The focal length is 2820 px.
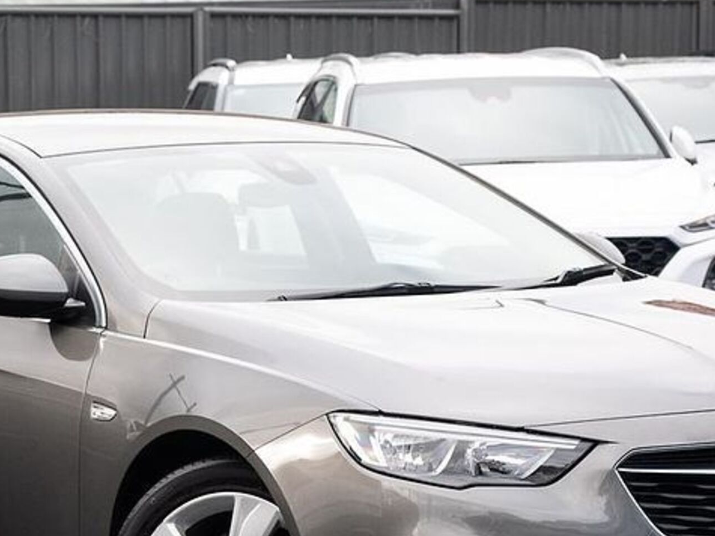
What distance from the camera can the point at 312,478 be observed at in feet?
21.2

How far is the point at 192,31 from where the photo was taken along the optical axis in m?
24.7

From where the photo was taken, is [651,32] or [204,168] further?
[651,32]

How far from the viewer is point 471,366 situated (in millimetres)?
6577

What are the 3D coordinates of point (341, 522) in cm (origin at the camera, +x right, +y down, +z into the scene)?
(-4, 58, 640)

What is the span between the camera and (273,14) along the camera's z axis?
2511cm

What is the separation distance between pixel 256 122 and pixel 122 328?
1.46 meters

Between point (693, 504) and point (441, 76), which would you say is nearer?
point (693, 504)

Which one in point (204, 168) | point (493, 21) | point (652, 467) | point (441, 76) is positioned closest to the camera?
point (652, 467)

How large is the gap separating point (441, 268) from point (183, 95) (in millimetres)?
17137

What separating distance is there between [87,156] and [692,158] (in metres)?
7.82

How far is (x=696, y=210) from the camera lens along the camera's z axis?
14336 mm

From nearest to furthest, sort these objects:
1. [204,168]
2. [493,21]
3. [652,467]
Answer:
[652,467] < [204,168] < [493,21]

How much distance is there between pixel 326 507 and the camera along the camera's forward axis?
643 centimetres

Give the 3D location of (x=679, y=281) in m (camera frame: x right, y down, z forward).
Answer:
(1.44, 0.06, 12.73)

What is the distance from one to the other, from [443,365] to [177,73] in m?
18.3

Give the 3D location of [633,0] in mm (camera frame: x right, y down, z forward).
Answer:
(2638, -2560, 27190)

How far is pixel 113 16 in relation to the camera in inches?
955

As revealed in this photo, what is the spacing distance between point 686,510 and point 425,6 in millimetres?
21457

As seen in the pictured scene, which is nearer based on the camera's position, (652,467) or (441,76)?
(652,467)

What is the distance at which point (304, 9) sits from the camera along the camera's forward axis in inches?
998

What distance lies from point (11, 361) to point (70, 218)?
1.38 feet

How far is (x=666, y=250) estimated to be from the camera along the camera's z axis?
46.1 feet
